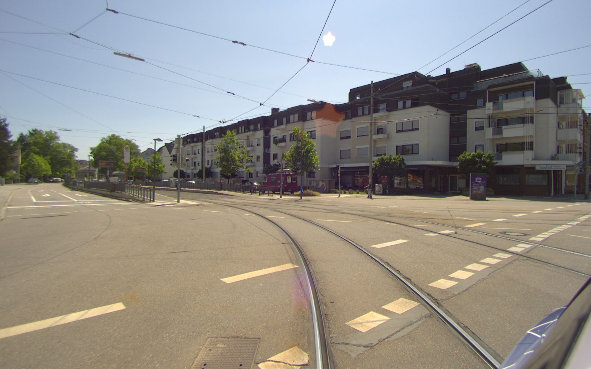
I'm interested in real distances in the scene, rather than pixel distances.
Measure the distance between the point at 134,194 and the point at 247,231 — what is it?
20.1 meters

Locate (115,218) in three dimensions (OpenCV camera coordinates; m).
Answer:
(-7.10, 1.46, 12.34)

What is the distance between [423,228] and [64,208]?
60.8 ft

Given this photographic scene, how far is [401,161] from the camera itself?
33.4m

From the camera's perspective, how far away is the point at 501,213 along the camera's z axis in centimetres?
1440

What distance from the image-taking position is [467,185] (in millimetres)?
37986

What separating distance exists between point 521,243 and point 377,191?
83.7 feet

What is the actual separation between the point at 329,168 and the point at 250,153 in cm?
1812

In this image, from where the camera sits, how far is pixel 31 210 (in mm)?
15787

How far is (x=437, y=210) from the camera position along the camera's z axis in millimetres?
16005

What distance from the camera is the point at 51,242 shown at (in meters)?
7.76

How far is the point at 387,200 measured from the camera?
80.3 feet

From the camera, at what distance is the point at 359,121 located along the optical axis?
42.3 metres

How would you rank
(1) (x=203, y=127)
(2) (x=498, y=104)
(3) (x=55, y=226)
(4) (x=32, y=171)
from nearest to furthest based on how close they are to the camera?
(3) (x=55, y=226) < (2) (x=498, y=104) < (1) (x=203, y=127) < (4) (x=32, y=171)

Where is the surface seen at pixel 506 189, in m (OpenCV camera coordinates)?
(24.54, 0.93, 34.89)

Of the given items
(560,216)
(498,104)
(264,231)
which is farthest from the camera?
(498,104)

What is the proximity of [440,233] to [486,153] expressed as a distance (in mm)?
28902

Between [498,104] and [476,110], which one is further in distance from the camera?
[476,110]

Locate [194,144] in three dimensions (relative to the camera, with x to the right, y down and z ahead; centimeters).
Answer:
(-2357, -848, 7394)

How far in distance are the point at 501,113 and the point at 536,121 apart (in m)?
3.85

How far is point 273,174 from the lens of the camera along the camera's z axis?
37.9 m

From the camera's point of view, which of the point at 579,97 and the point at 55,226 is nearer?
the point at 55,226

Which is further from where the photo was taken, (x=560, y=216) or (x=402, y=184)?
(x=402, y=184)
